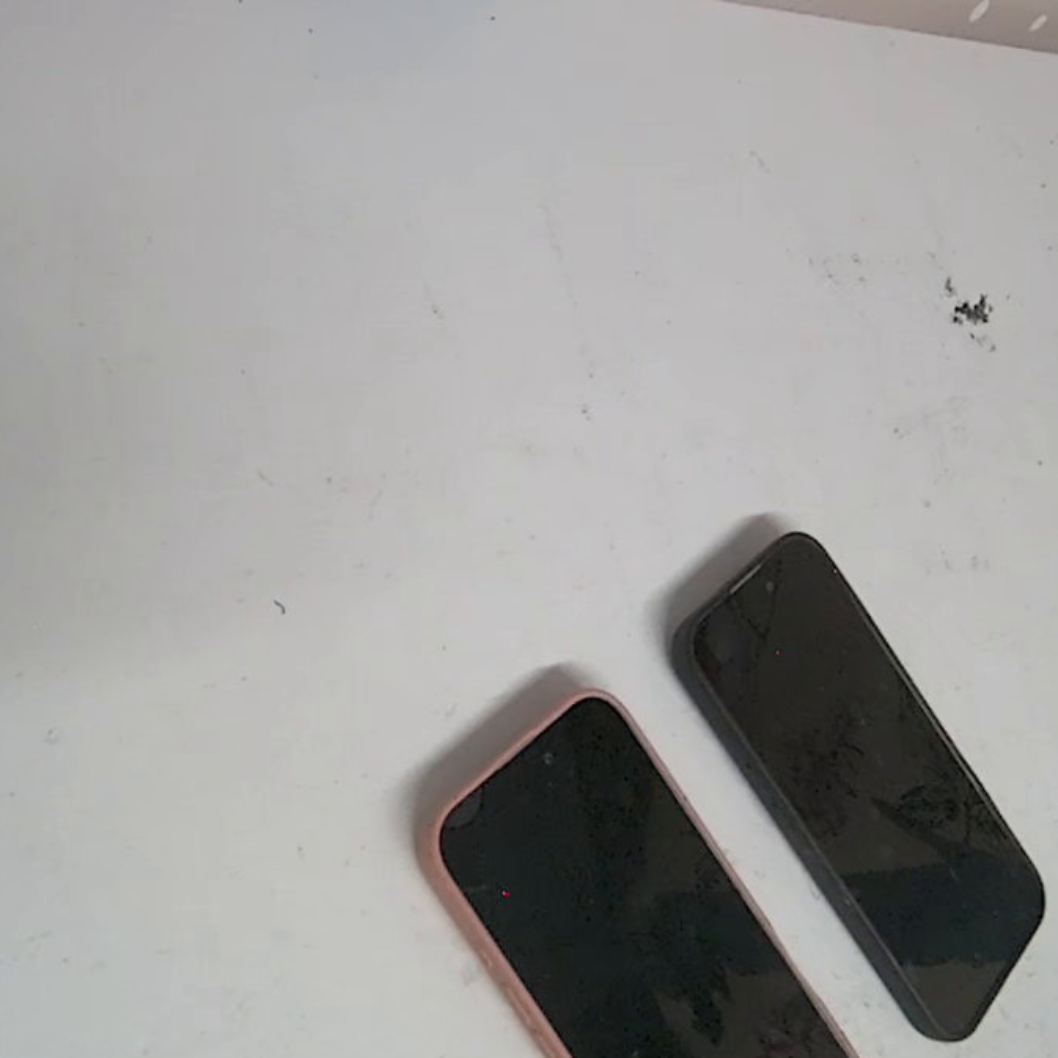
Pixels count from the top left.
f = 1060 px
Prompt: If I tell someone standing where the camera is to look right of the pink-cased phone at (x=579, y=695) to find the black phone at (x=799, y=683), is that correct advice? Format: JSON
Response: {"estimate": "yes"}

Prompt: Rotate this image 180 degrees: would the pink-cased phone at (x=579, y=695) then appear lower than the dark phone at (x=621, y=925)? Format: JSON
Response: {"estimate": "yes"}

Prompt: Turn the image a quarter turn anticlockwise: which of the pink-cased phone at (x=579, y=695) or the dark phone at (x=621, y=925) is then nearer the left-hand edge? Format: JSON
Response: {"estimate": "the pink-cased phone"}

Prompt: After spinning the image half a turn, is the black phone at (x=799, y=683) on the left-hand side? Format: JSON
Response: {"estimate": "yes"}

